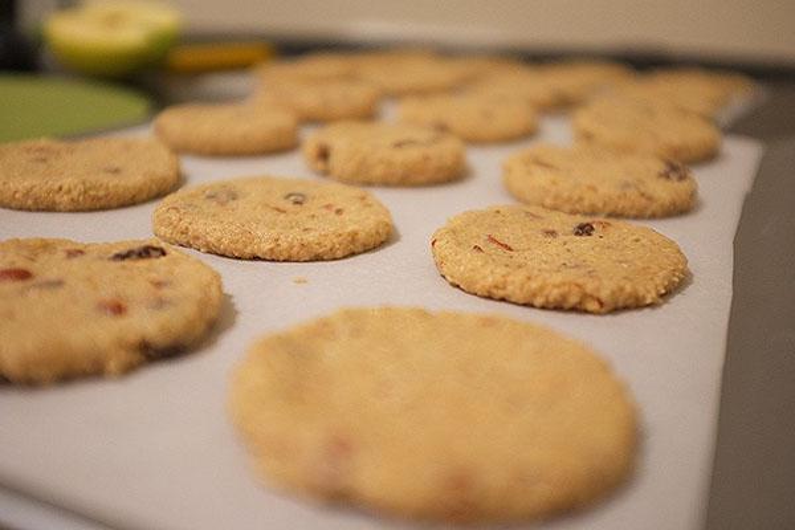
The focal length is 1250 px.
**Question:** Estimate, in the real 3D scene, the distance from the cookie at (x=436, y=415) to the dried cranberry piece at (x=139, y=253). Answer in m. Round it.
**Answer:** 0.09 m.

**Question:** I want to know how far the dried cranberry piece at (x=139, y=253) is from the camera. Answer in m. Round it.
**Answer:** 0.26 m.

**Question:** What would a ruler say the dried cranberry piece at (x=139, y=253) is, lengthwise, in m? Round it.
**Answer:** 0.01 m.

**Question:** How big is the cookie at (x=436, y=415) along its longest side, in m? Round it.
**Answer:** 0.07 m.

